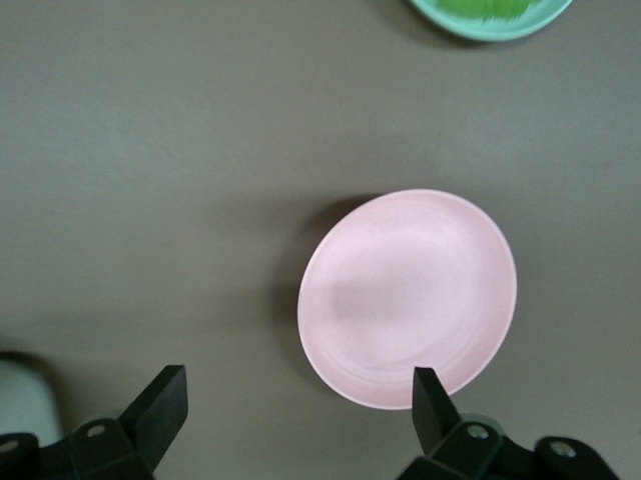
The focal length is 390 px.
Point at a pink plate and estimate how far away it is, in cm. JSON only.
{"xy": [408, 287], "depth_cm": 35.8}
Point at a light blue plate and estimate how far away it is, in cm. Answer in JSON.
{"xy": [488, 30], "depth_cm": 31.9}
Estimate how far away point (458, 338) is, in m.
0.372
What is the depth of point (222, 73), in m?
0.296
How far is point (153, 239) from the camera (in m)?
0.306
